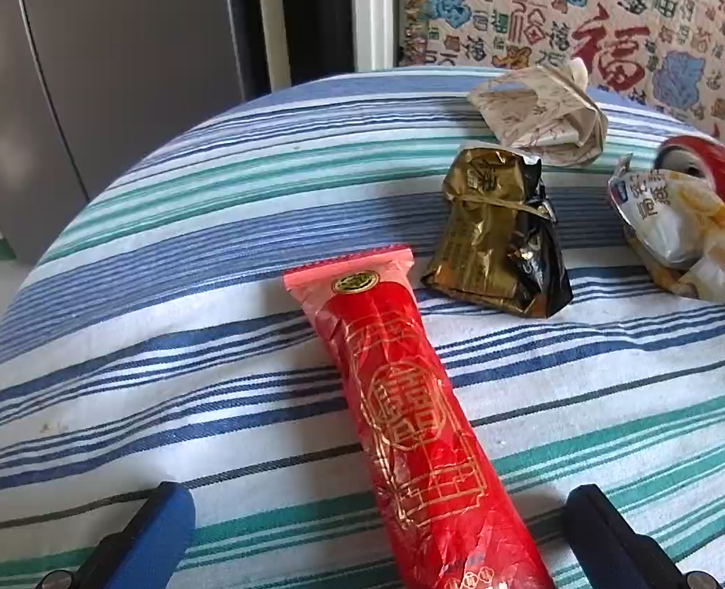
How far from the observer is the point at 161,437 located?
10.9 centimetres

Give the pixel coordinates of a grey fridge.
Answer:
(100, 39)

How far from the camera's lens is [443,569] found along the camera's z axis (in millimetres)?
67

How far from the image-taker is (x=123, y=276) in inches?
6.25

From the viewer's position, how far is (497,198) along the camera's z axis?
0.155m

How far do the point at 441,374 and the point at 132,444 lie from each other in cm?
8.8

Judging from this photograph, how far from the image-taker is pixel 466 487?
0.257ft

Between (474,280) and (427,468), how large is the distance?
7.5 centimetres

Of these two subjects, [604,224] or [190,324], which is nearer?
[190,324]

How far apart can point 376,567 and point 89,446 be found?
9.0cm

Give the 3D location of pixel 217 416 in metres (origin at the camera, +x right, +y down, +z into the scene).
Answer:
(-0.041, 0.033, 0.114)

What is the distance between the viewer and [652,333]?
5.27 inches

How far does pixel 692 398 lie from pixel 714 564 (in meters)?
0.057

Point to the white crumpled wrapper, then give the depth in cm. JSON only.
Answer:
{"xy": [546, 110], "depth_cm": 20.0}

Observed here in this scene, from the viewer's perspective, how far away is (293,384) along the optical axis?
0.121 metres

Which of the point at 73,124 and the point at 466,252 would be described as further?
the point at 73,124

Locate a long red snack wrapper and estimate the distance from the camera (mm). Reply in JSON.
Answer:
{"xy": [418, 442], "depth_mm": 86}

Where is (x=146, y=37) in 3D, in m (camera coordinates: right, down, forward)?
(-0.294, -0.368, 0.475)

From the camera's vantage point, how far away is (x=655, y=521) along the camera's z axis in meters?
0.087

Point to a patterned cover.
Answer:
[701,25]

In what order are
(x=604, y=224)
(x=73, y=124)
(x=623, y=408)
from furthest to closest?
(x=73, y=124)
(x=604, y=224)
(x=623, y=408)
